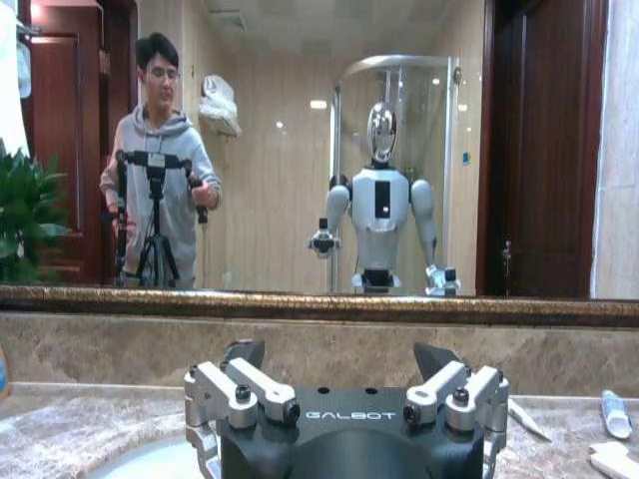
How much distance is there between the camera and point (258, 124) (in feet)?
9.85

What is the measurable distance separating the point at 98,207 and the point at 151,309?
1.52 metres

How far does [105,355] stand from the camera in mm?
737

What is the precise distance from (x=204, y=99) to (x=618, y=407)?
2471mm

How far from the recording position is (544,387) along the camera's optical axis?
77.2cm

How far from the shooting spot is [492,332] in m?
0.76

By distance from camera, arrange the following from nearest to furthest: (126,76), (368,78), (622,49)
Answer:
(622,49), (126,76), (368,78)

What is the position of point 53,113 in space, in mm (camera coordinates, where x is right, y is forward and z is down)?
(-1581, 1879, -571)

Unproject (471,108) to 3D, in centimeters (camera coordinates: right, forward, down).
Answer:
(93.4, 210.4, -65.8)

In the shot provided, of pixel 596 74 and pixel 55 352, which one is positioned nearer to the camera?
pixel 55 352

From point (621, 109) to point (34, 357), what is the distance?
193.6cm

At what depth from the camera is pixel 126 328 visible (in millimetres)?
736

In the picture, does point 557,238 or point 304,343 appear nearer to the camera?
point 304,343

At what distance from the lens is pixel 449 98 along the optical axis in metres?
2.39

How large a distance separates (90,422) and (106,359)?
170 millimetres

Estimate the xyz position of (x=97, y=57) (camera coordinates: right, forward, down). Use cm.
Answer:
(-133.9, 189.6, -82.1)

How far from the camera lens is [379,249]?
1561 millimetres

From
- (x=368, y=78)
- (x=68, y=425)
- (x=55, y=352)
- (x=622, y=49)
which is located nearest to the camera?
(x=68, y=425)

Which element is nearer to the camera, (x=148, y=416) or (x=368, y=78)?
(x=148, y=416)

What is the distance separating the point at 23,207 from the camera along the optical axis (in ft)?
2.89

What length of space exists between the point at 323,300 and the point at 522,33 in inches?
67.17

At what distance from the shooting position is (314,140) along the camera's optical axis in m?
3.02

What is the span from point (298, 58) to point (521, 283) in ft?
7.61
